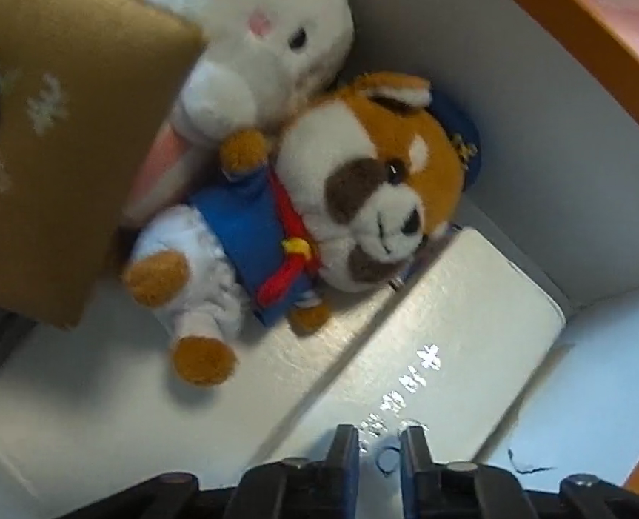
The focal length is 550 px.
Give me the depth of the surface at (140, 211).
~169 millimeters
What's the camera depth reading for the surface at (532, 144)?
~185 millimeters
Tell me how far into the scene the white plush @ (268, 24) sits, measured from the camera.
~157 millimeters
